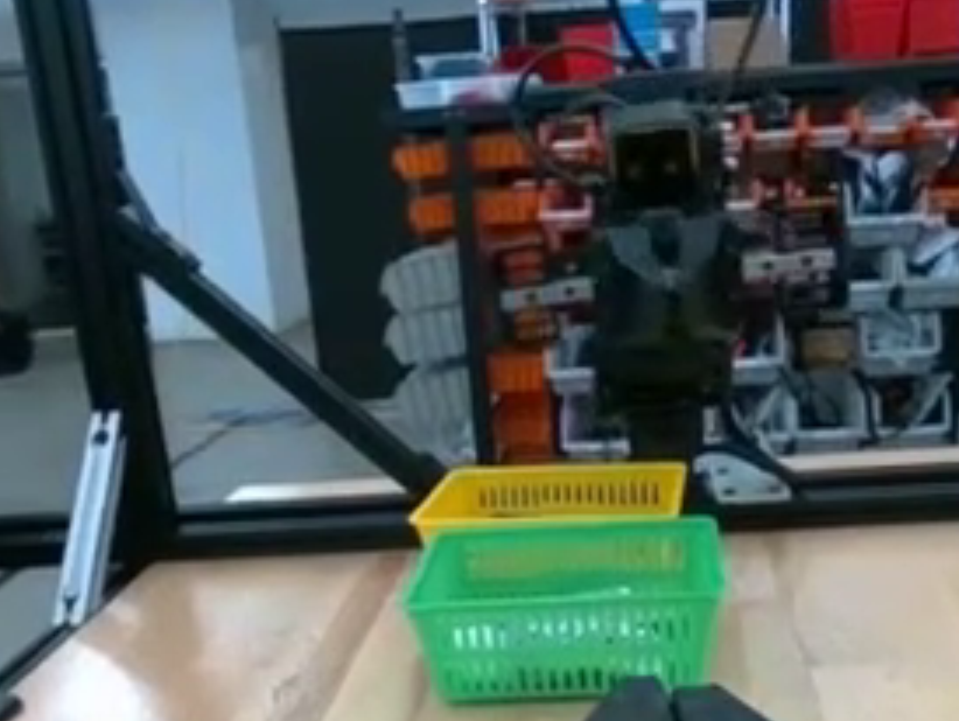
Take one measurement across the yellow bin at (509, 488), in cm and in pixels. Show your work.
True span ≈ 16.0 cm
Opposite edges: (420, 506), (685, 480)
Apparent span = √((685 − 420)² + (506 − 480)²) = 266 px
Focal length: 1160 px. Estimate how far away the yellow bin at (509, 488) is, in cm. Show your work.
Depth = focal length × true span ÷ apparent span = 1160 × 16.0 ÷ 266 = 69.8 cm
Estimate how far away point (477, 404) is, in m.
2.379
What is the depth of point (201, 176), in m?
4.236
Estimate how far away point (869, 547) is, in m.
0.711
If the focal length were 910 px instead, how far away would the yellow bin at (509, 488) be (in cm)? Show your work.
Depth = focal length × true span ÷ apparent span = 910 × 16.0 ÷ 266 = 54.7 cm
